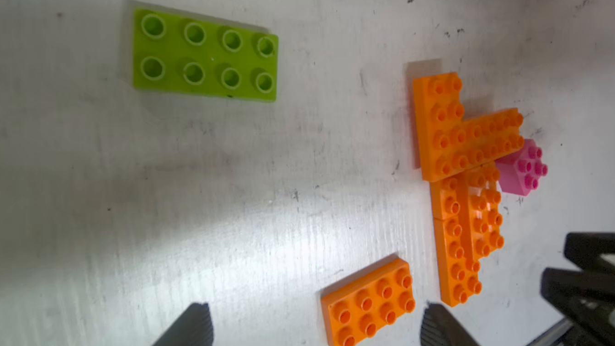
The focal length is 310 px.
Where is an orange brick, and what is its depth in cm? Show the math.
Pixel: (366, 306)
Opposite edges: (326, 329), (411, 285)
Size in pixels = sqrt((411 - 326)^2 + (329 - 285)^2) = 96 px
Real size ≈ 6.0 cm
Depth = focal length * real size / size in pixels = 310 * 6.0 / 96 = 19.4 cm
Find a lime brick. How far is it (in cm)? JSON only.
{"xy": [192, 56], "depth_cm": 13.5}
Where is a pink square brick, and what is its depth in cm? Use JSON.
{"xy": [521, 167], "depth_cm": 23.4}
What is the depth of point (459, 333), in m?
0.08
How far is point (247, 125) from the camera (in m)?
0.16
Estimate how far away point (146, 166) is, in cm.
13.8
